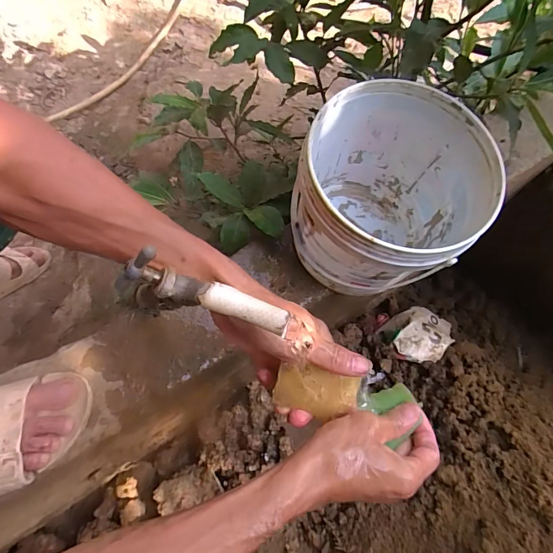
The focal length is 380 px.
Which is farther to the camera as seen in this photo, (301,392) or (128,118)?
(128,118)

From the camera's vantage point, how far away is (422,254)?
339 mm

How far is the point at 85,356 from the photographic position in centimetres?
44.5

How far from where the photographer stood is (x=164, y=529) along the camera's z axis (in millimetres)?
261

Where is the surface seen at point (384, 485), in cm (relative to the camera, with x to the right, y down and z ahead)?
(8.6, 16.5, 30.2)

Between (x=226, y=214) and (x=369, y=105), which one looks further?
(x=226, y=214)

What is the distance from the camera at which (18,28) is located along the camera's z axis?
117.7cm

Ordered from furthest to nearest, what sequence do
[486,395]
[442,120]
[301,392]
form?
[486,395]
[442,120]
[301,392]

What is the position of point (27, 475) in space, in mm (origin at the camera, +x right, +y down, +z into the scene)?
(-244, 194, 374)

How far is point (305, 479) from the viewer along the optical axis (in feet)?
0.94

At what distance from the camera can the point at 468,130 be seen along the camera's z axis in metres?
0.40

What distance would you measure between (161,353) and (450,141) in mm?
407

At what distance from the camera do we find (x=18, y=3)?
1231mm

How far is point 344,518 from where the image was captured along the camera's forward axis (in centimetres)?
68.4

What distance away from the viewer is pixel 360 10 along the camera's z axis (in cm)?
67.6

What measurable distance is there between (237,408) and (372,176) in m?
0.57

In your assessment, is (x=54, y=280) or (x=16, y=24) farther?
(x=16, y=24)

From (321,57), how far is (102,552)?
60.1 cm

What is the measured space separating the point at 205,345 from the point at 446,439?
0.54 meters

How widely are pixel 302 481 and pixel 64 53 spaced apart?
1.39 m

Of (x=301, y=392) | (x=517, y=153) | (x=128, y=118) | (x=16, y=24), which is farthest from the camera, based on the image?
(x=16, y=24)

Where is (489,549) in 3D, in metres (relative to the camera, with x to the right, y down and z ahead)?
(0.310, 0.398, 0.558)

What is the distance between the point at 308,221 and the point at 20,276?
663mm
